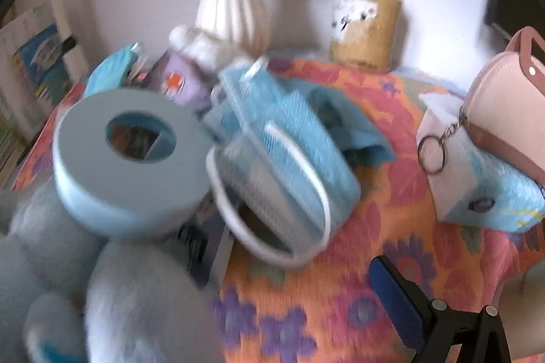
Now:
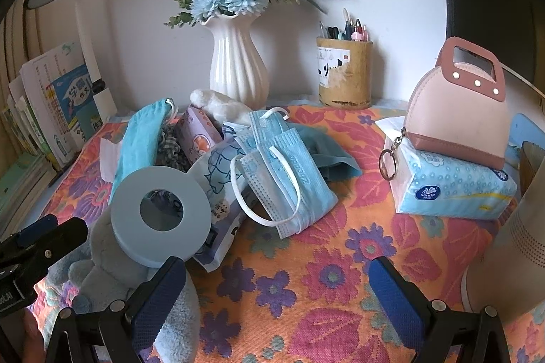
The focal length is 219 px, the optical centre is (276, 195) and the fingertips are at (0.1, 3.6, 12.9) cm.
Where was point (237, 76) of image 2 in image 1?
[233, 16]
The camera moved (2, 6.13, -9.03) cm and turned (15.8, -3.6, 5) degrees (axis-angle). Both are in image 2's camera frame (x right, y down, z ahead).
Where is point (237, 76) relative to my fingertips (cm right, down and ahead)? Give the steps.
Match in image 1: (233, 16)
Lens distortion: too large to triangulate
Estimated depth: about 27.1 cm
Right of the camera: about -5.3 cm
Down from the camera: about -16.8 cm
Offset = (right, down, depth) - fingertips = (-5.3, -16.8, 27.1) - (0.1, 3.6, 12.9) = (-5.4, -20.4, 14.2) cm
Is that point where the fingertips would close? no
